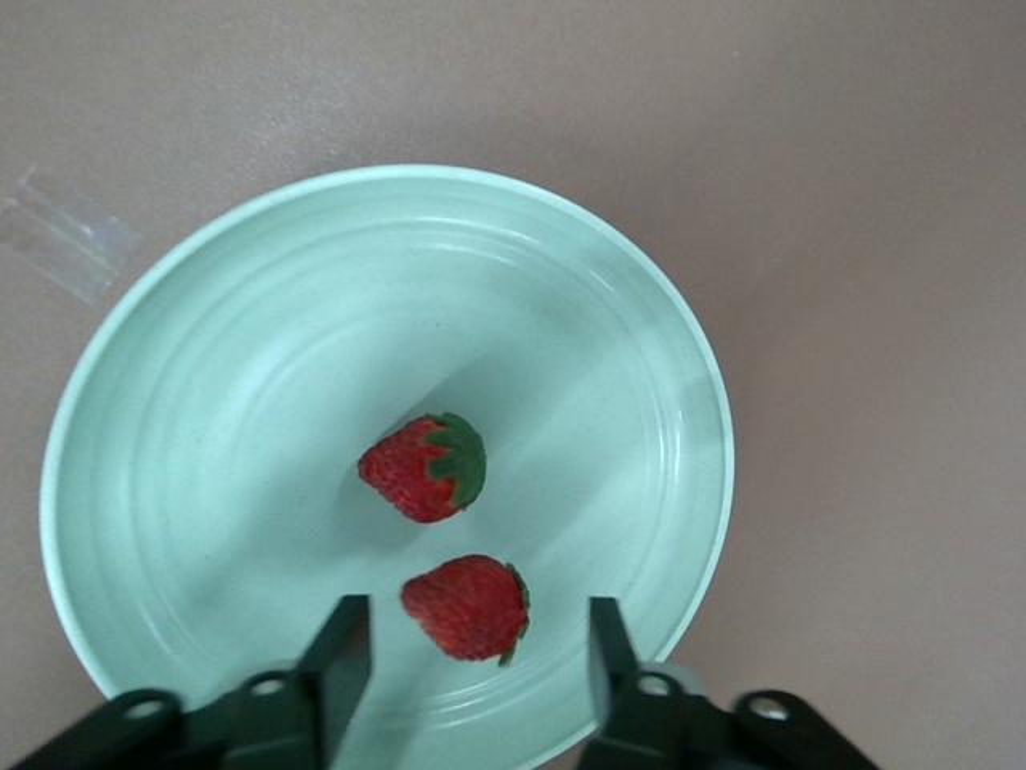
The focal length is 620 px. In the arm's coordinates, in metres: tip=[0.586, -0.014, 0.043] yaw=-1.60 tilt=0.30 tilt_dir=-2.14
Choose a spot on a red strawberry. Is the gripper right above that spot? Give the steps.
Red strawberry: pixel (425, 469)
Going straight down, the gripper lands at: (461, 576)
Gap right in the image ~ -0.010 m
Gap up in the image ~ 0.038 m
Image right, in the arm's axes = (cos(yaw), sin(yaw)) = (cos(-1.60), sin(-1.60)) = (-0.029, -1.000)
Image up, in the arm's axes = (-sin(yaw), cos(yaw)) = (1.000, -0.029)
Move = gap right * image right + gap up * image up = -0.010 * (-0.029, -1.000) + 0.038 * (1.000, -0.029) = (0.038, 0.009) m
Goal = tip + move = (0.586, -0.014) + (0.038, 0.009) = (0.624, -0.005) m
Length of the move = sqrt(0.038**2 + 0.009**2) = 0.039 m
Lined up (within 0.02 m)? 0.039 >= 0.02, so no
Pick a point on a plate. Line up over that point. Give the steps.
Plate: pixel (361, 300)
Going straight down, the gripper lands at: (461, 576)
Gap right in the image ~ -0.023 m
Gap up in the image ~ 0.082 m
Image right, in the arm's axes = (cos(yaw), sin(yaw)) = (cos(-1.60), sin(-1.60)) = (-0.029, -1.000)
Image up, in the arm's axes = (-sin(yaw), cos(yaw)) = (1.000, -0.029)
Move = gap right * image right + gap up * image up = -0.023 * (-0.029, -1.000) + 0.082 * (1.000, -0.029) = (0.083, 0.021) m
Goal = tip + move = (0.586, -0.014) + (0.083, 0.021) = (0.669, 0.007) m
Length of the move = sqrt(0.083**2 + 0.021**2) = 0.086 m
Lined up to begin with (within 0.02 m)? 0.086 >= 0.02, so no
